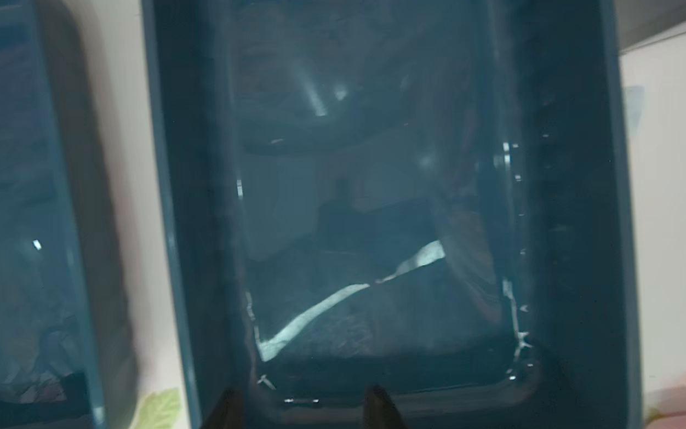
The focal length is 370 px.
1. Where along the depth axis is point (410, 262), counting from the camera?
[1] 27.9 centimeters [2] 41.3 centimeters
1
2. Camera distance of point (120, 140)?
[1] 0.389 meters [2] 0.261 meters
2
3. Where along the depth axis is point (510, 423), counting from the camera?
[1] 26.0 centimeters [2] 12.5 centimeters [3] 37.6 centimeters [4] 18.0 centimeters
1
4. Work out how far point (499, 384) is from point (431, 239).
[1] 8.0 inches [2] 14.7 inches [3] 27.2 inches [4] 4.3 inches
4
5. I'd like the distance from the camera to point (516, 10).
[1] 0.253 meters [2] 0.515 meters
1
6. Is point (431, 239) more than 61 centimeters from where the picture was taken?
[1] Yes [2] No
2
